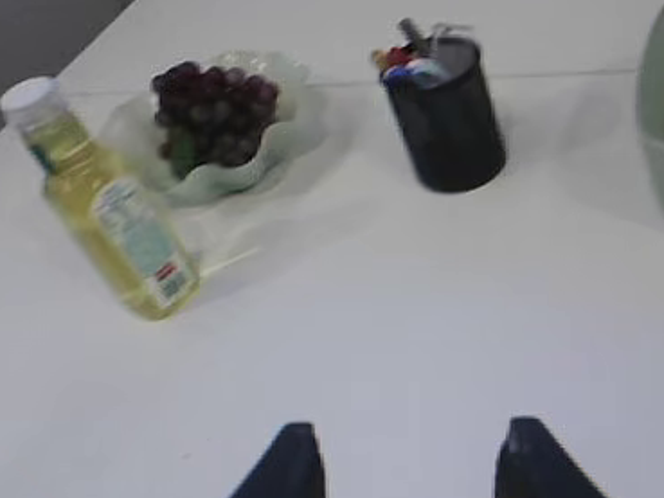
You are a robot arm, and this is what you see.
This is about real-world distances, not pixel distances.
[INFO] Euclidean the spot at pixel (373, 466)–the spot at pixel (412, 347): 3.8 inches
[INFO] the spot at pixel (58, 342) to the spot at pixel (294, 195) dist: 9.1 inches
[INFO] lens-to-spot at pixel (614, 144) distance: 27.3 inches
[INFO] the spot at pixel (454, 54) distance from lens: 27.4 inches
